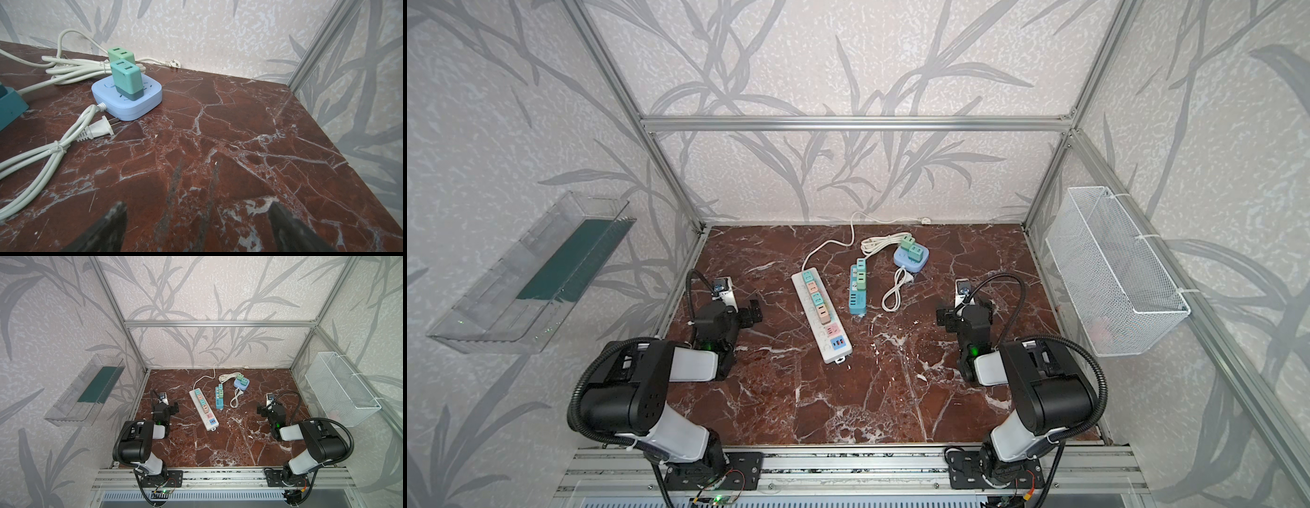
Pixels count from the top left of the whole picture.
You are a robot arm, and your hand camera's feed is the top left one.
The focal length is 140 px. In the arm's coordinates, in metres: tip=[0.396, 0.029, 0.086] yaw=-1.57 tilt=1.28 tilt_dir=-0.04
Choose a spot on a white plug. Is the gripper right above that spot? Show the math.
White plug: at (100, 128)
Going straight down, the gripper lands at: (184, 237)
Gap right in the picture ≈ -0.127 m
Gap up in the picture ≈ 0.113 m
Picture right, in the arm's axes = (cos(yaw), sin(yaw)) = (cos(-1.57), sin(-1.57)) = (0.001, -1.000)
Picture up, in the arm's axes = (-sin(yaw), cos(yaw)) = (1.000, 0.001)
Move = gap right · picture right + gap up · picture up = -0.127 · (0.001, -1.000) + 0.113 · (1.000, 0.001) = (0.113, 0.127) m
Target = tip + move = (0.396, 0.029) + (0.113, 0.127) = (0.509, 0.156) m
Length of the move = √(0.113² + 0.127²) = 0.170 m
Lined up (within 0.02 m)? 0.170 ≥ 0.02, so no
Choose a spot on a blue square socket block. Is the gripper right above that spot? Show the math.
Blue square socket block: at (150, 93)
Going straight down, the gripper lands at: (184, 237)
Gap right in the picture ≈ -0.072 m
Gap up in the picture ≈ 0.185 m
Picture right, in the arm's axes = (cos(yaw), sin(yaw)) = (cos(-1.57), sin(-1.57)) = (0.001, -1.000)
Picture up, in the arm's axes = (-sin(yaw), cos(yaw)) = (1.000, 0.001)
Move = gap right · picture right + gap up · picture up = -0.072 · (0.001, -1.000) + 0.185 · (1.000, 0.001) = (0.185, 0.072) m
Target = tip + move = (0.396, 0.029) + (0.185, 0.072) = (0.581, 0.101) m
Length of the move = √(0.185² + 0.072²) = 0.199 m
Lined up (within 0.02 m)? 0.199 ≥ 0.02, so no
